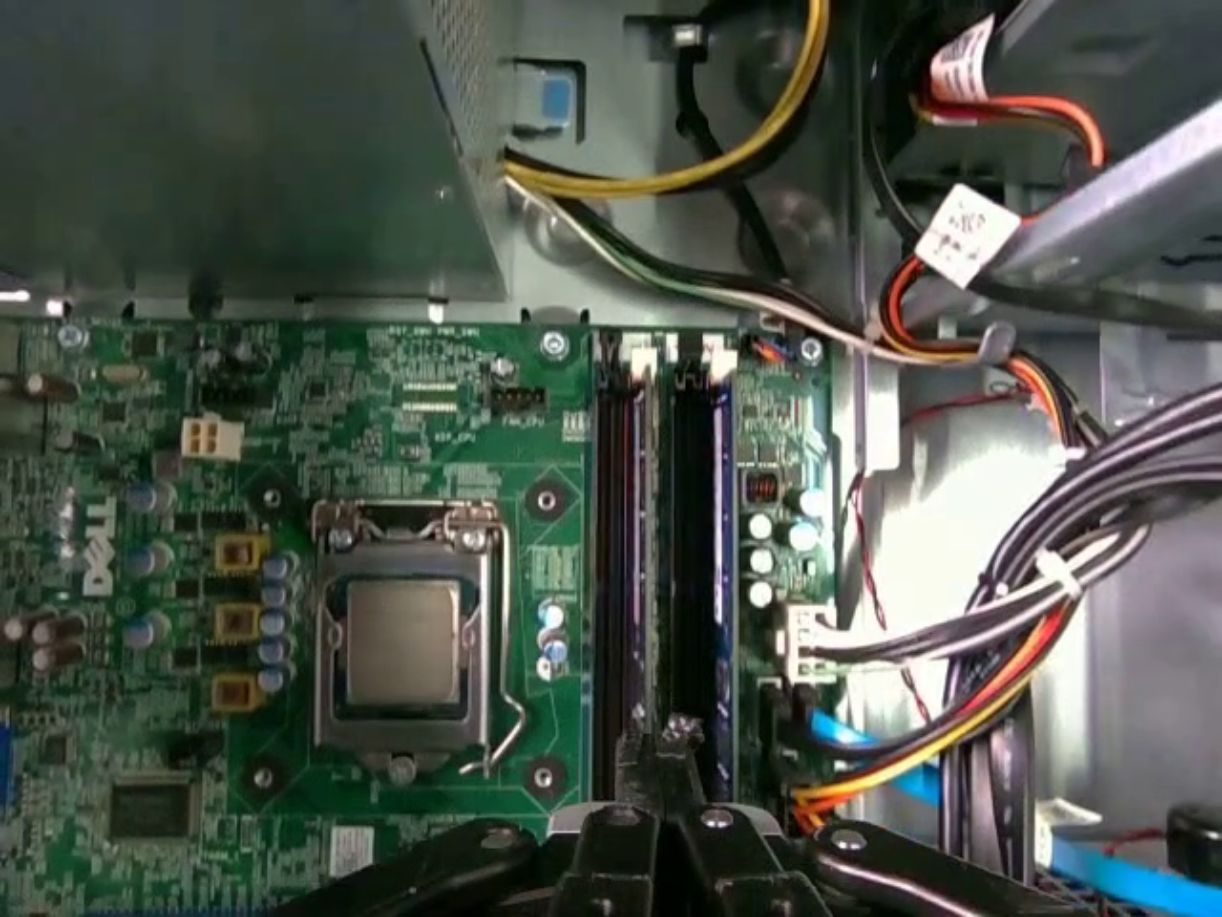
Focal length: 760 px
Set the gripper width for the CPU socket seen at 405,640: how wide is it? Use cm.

4.7cm

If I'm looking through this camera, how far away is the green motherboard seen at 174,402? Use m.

0.208m

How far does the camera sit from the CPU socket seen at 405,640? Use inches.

7.9in

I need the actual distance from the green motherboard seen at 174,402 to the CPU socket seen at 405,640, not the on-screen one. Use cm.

9.2cm

